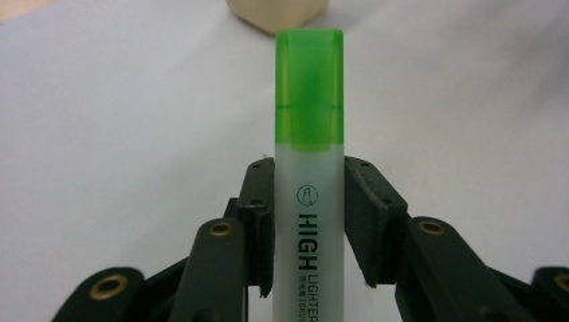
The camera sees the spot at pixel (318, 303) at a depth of 87 mm.
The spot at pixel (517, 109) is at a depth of 234 mm.
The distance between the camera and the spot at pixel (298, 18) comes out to 257 mm.
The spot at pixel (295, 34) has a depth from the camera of 83 mm.
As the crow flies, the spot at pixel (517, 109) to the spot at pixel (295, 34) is 239 mm.
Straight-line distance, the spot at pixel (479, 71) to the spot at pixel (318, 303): 265 mm.
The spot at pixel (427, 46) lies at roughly 272 mm from the camera.
